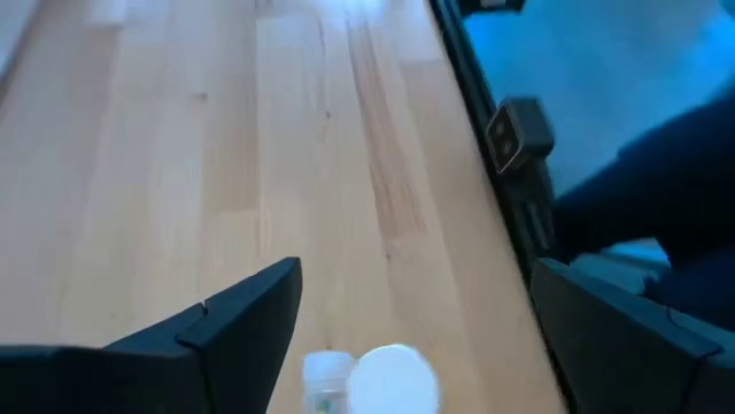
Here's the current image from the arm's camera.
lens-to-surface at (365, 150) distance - 33.0 centimetres
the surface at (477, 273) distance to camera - 28.2 centimetres
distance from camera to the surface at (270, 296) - 8.5 centimetres
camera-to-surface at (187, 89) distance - 35.7 centimetres
